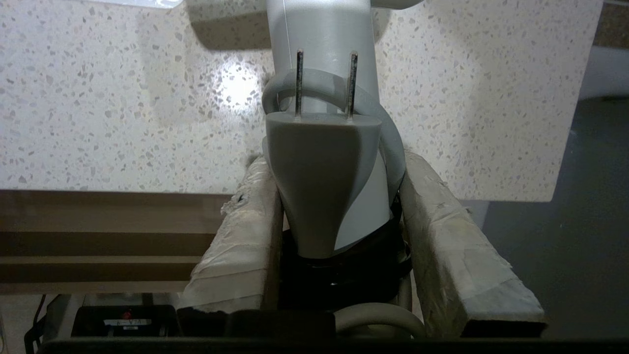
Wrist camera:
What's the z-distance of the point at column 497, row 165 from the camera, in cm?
The point at column 497, row 165 has a depth from the camera of 27.5 centimeters.
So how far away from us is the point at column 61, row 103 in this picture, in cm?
The estimated depth of the point at column 61, row 103 from the camera is 20.8 centimeters.
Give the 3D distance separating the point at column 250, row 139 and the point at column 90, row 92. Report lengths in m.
The actual distance between the point at column 250, row 139 and the point at column 90, row 92 is close to 0.108 meters.
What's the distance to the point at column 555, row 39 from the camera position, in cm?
From the viewpoint of this photo, the point at column 555, row 39 is 25.6 centimeters away.
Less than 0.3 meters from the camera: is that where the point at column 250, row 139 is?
Yes
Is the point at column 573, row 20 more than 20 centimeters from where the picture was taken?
Yes
